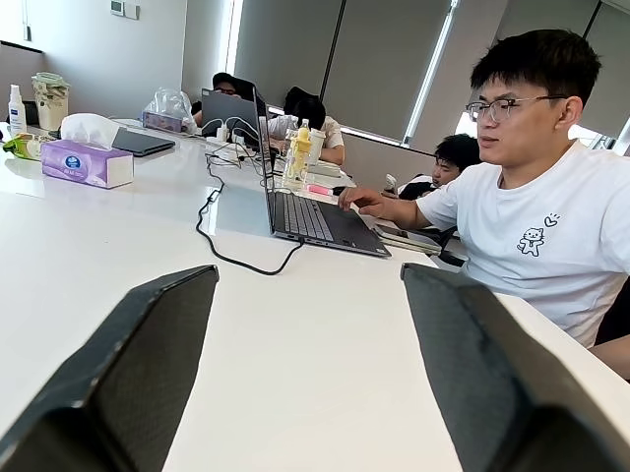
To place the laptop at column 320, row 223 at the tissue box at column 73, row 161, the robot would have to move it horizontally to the left in the image.
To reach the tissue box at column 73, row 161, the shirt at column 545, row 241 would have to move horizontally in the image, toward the left.
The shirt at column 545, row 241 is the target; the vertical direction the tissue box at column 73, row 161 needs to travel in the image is down.
